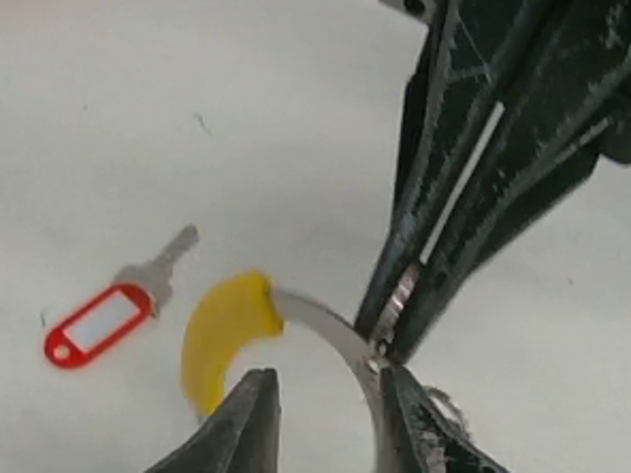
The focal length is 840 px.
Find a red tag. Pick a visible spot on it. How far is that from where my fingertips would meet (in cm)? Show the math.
Where the fingertips would meet: at (326, 385), depth ≈ 14.9 cm
Red tag: at (120, 310), depth ≈ 34.9 cm
Forward = object depth - fingertip depth = 34.9 - 14.9 = 20.0 cm
Right of the fingertips ≈ -8.9 cm
Down from the fingertips ≈ -0.6 cm
Total distance = √(forward² + right² + down²) = √(20.0² + (-8.9)² + (-0.6)²) = 21.9 cm
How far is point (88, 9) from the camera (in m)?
0.458
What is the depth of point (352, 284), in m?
0.381
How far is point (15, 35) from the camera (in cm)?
43.6
